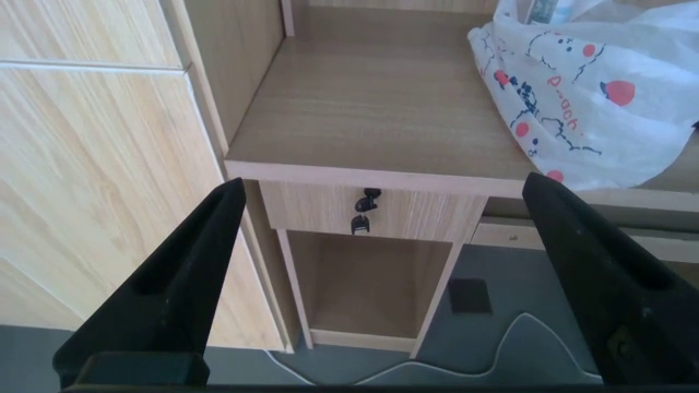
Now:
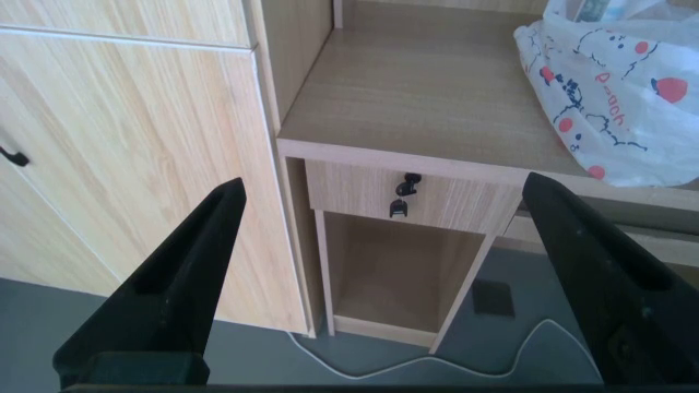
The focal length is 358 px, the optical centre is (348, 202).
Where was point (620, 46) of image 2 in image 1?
[569, 49]
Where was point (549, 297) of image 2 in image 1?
[524, 290]
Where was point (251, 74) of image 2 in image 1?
[188, 96]
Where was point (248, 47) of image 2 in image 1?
[180, 68]
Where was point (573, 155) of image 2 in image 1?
[532, 160]
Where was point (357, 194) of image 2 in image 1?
[318, 212]
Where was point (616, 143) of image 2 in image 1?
[571, 148]
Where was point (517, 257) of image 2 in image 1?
[490, 252]
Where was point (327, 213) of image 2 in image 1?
[290, 232]
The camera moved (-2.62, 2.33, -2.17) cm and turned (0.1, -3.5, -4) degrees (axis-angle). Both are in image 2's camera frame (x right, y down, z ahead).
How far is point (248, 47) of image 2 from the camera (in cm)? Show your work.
Same point in image 1: (180, 68)
Lens distortion: small
Corrected for the turn = (180, 68) rotated by (-0.1, 3.5, 4) degrees = (215, 62)
Parallax in x = 215 - 248 = -33 px
Pixels from centre = 215 - 348 = -133 px
Depth = (focal length · move right - pixels from centre · move ahead) / parallax = (358 · (-2.62) - (-133) · (-2.17)) / (-33) = (-937.96 - 288.61) / (-33) = -1226.57 / (-33) = 37.2 cm
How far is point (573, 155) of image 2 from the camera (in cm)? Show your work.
Same point in image 1: (532, 160)
Lens distortion: small
Corrected for the turn = (532, 160) rotated by (-0.1, 3.5, 4) degrees = (563, 173)
Parallax in y = 173 - 155 = 18 px
Pixels from centre = 173 - 202 = -29 px
Depth = (focal length · move down - pixels from centre · move ahead) / parallax = (358 · 2.33 - (-29) · (-2.17)) / 18 = (834.14 - 62.93) / 18 = 771.21 / 18 = 42.8 cm
